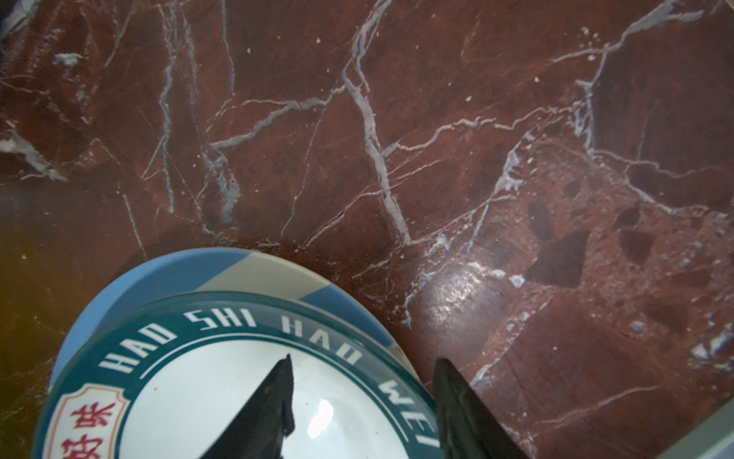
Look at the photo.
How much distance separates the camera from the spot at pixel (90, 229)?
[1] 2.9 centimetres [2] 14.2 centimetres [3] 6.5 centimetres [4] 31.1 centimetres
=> 2
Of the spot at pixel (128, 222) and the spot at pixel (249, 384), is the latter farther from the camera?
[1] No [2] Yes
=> 1
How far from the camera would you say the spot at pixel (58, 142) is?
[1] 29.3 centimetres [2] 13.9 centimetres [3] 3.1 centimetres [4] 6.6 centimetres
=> 2
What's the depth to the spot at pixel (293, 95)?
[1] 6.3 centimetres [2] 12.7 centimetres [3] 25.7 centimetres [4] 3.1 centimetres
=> 2
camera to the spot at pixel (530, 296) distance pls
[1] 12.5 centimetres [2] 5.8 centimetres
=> 1
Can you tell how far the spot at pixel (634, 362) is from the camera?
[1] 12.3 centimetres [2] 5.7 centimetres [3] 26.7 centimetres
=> 1
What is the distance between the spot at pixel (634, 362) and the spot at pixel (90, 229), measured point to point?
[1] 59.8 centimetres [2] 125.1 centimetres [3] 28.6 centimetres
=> 3
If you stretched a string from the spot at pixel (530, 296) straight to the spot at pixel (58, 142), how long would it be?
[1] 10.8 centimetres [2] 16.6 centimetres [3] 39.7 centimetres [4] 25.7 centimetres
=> 4
